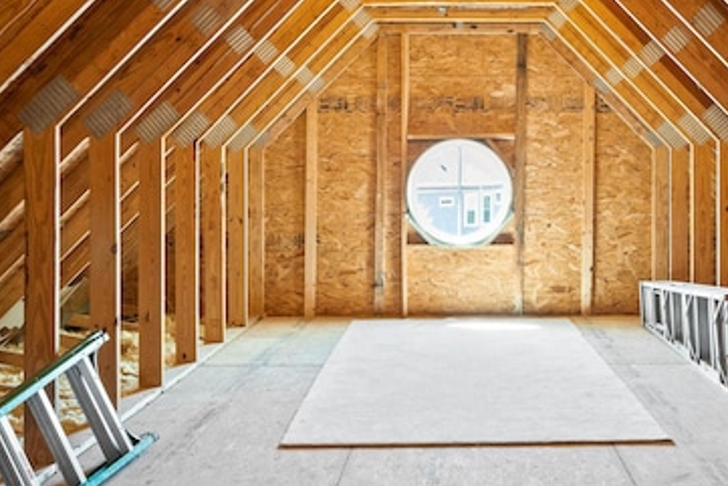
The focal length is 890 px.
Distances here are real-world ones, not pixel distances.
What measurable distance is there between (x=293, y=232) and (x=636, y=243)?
130 inches

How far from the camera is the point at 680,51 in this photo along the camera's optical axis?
4.61 metres

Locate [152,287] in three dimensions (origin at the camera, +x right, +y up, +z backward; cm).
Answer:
(-110, -24, -486)

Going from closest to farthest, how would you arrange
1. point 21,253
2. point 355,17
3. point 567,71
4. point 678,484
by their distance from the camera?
point 678,484 → point 21,253 → point 355,17 → point 567,71

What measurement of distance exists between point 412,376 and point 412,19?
348 centimetres

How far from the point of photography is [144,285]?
16.1 feet

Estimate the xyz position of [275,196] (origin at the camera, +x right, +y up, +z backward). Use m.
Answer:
(-0.83, 0.44, -8.66)

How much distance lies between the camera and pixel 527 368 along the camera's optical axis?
17.8ft

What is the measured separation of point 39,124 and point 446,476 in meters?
2.06

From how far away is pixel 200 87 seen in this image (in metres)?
4.96

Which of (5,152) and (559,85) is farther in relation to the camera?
(559,85)

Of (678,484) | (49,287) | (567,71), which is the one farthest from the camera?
(567,71)

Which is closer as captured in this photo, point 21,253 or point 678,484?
point 678,484

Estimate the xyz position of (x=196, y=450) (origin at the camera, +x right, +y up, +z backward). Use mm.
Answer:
(-685, -861, -3746)

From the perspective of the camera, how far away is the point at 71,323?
7695 mm

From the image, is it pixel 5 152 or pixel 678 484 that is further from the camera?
pixel 5 152

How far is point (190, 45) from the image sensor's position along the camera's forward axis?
4.15 m

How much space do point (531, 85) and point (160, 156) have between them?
449 cm

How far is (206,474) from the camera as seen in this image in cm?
338

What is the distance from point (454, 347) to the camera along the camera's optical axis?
6378 millimetres

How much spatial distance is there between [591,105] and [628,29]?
2790 millimetres

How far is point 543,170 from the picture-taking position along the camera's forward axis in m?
8.40

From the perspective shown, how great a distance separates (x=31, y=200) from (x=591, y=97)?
5.92m
